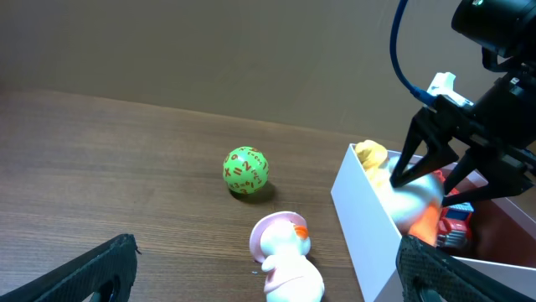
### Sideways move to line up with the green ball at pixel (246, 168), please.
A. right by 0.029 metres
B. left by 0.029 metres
B

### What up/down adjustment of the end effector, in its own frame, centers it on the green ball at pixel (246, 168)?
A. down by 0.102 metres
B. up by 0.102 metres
A

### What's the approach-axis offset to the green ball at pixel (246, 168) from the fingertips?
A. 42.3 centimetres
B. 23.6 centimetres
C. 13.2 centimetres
B

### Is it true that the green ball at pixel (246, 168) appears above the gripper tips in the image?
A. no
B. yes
B

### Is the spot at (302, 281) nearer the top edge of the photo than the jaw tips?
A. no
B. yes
A

